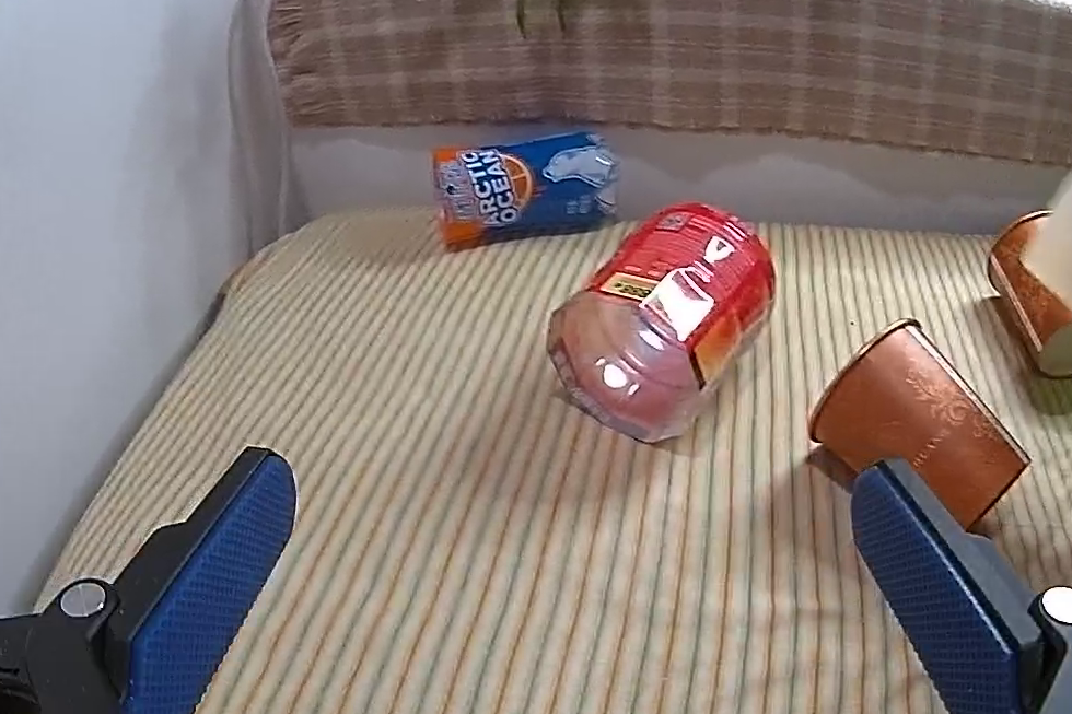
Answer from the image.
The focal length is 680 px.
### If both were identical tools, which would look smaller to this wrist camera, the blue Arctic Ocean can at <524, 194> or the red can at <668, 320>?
the blue Arctic Ocean can

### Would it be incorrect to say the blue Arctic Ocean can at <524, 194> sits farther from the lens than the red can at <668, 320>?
no

